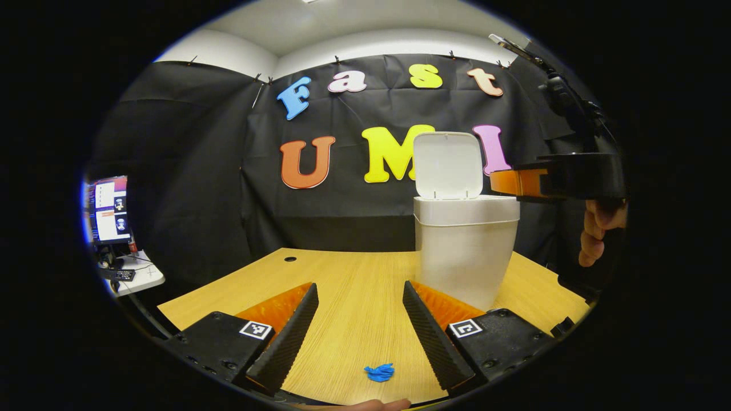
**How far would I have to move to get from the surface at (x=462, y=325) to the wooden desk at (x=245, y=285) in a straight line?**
56.7cm

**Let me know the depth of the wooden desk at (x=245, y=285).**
41.6cm

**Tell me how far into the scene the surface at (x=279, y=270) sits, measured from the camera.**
54.6cm

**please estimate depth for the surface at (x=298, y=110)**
79.1cm

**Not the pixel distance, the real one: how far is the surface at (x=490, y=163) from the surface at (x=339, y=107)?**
77.6cm

